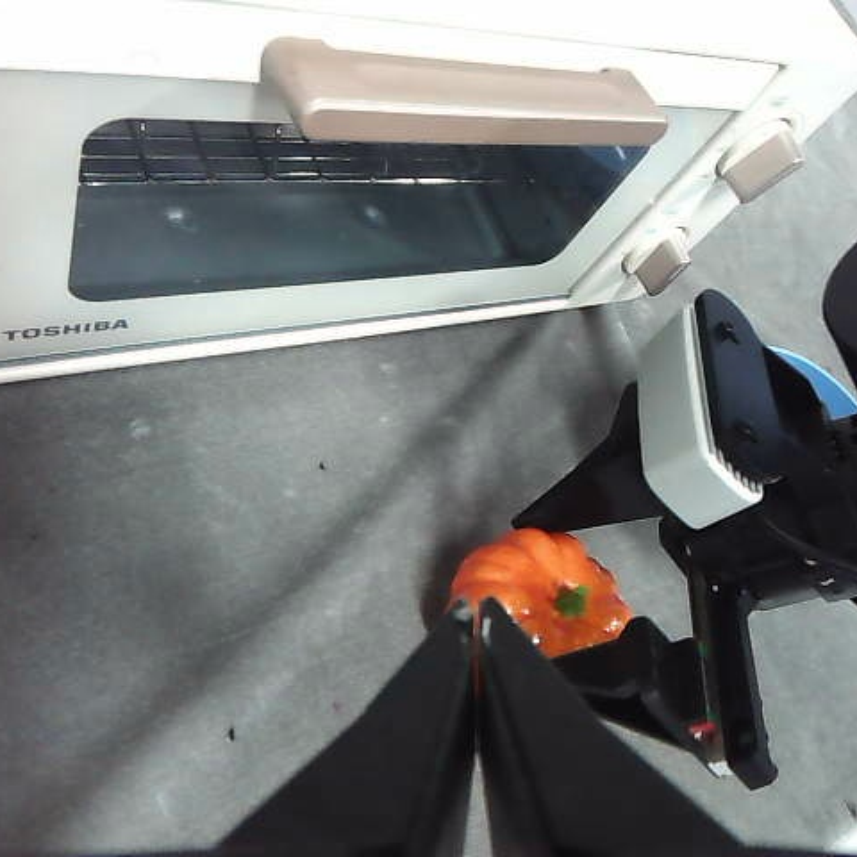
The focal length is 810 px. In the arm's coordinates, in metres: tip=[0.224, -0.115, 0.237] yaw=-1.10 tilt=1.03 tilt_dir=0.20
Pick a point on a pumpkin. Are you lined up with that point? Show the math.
Pumpkin: at (536, 586)
Where the gripper would land if it went straight down: (236, 827)
Gap right in the picture: about 0.098 m
Gap up in the picture: about 0.086 m
Picture right, in the arm's axes = (cos(yaw), sin(yaw)) = (cos(-1.10), sin(-1.10)) = (0.454, -0.891)
Picture up, in the arm's axes = (-sin(yaw), cos(yaw)) = (0.891, 0.454)
Move = gap right * picture right + gap up * picture up = 0.098 * (0.454, -0.891) + 0.086 * (0.891, 0.454) = (0.121, -0.048) m
Target = tip + move = (0.224, -0.115) + (0.121, -0.048) = (0.345, -0.163) m
Distance to move = sqrt(0.121^2 + (-0.048)^2) = 0.130 m
Lined up (within 0.02 m)? 0.130 >= 0.02, so no
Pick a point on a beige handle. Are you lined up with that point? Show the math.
Beige handle: at (465, 99)
Where the gripper would land if it went straight down: (236, 827)
Gap right in the picture: about 0.004 m
Gap up in the picture: about 0.163 m
Picture right, in the arm's axes = (cos(yaw), sin(yaw)) = (cos(-1.10), sin(-1.10)) = (0.454, -0.891)
Picture up, in the arm's axes = (-sin(yaw), cos(yaw)) = (0.891, 0.454)
Move = gap right * picture right + gap up * picture up = 0.004 * (0.454, -0.891) + 0.163 * (0.891, 0.454) = (0.147, 0.070) m
Target = tip + move = (0.224, -0.115) + (0.147, 0.070) = (0.371, -0.045) m
Distance to move = sqrt(0.147^2 + 0.070^2) = 0.163 m
Lined up (within 0.02 m)? 0.163 >= 0.02, so no
